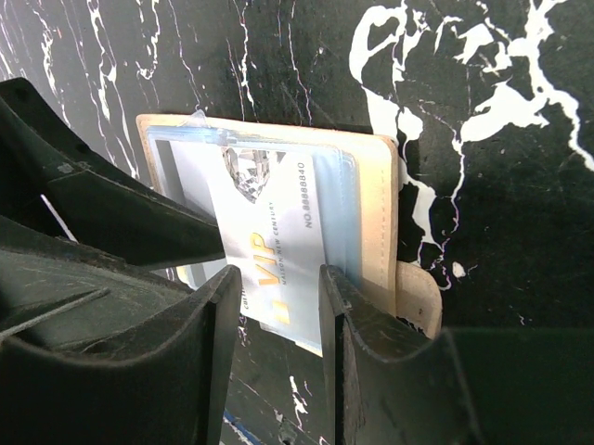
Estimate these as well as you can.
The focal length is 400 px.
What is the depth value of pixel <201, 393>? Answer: Approx. 0.092 meters.
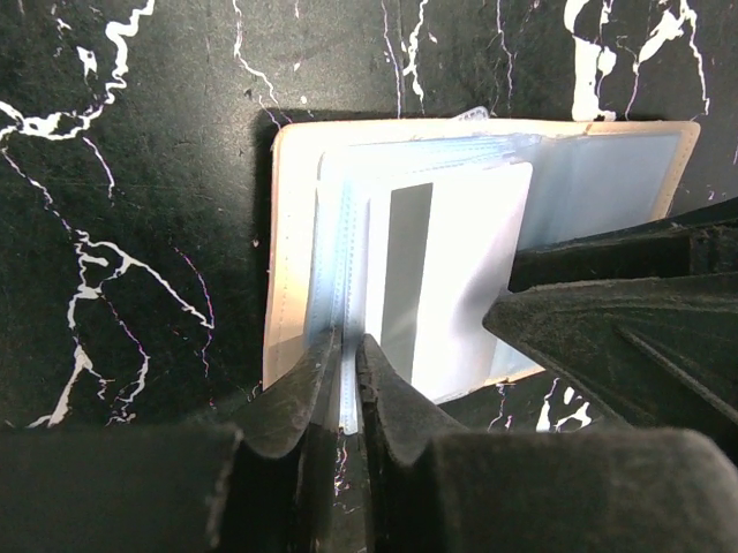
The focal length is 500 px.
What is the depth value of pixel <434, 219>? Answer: Approx. 0.144 meters.
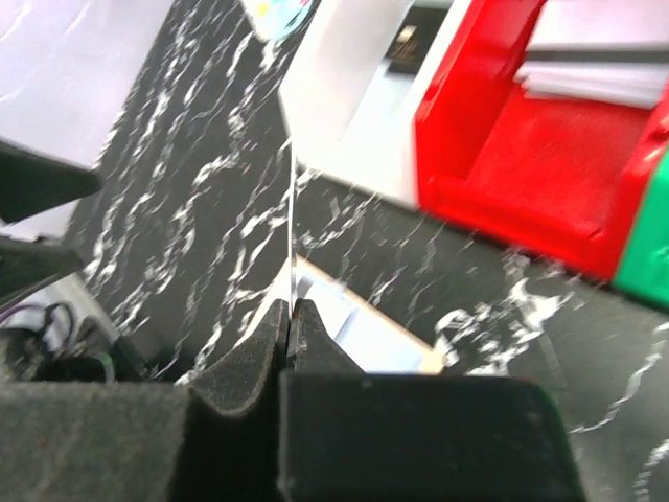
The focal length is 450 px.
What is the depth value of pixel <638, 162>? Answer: Approx. 0.195 meters.
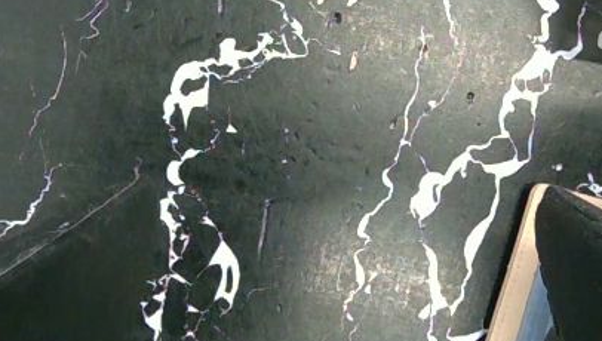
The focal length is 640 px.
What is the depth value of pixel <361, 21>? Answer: Approx. 0.257 meters.
